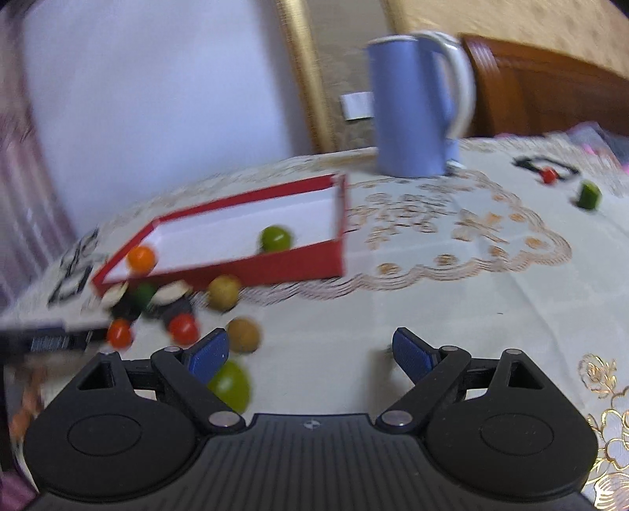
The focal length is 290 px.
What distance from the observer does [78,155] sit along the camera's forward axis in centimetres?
92.1

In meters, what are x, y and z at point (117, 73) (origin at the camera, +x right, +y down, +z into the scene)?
(-0.768, -0.746, 0.788)

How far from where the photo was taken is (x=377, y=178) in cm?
45.4

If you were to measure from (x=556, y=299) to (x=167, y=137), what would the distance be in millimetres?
1183

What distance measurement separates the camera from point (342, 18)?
0.70 metres

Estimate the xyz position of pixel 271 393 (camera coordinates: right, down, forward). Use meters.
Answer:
(-0.024, 0.078, 0.161)

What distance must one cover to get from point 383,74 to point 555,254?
34.1cm

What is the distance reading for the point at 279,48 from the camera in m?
0.82

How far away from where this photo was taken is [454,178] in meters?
0.39

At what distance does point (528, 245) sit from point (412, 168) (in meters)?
0.24

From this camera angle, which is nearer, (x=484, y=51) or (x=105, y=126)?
(x=484, y=51)

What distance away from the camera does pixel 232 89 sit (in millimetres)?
883

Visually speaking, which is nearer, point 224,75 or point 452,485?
point 452,485

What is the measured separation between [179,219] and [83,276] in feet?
0.66

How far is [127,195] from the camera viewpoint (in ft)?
3.41

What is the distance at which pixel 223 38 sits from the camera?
782mm

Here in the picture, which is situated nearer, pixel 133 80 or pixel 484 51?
pixel 484 51

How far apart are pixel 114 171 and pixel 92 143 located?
0.582ft

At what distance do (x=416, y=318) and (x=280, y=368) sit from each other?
0.10 m

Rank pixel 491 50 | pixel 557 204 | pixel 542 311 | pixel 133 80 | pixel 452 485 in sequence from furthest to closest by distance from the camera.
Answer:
pixel 133 80, pixel 491 50, pixel 557 204, pixel 542 311, pixel 452 485

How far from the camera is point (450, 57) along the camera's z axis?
11.24 inches

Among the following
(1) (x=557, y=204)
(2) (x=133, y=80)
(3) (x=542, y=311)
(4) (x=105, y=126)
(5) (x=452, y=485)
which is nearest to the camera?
(5) (x=452, y=485)

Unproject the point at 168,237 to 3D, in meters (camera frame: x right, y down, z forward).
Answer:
(-0.230, -0.040, 0.432)
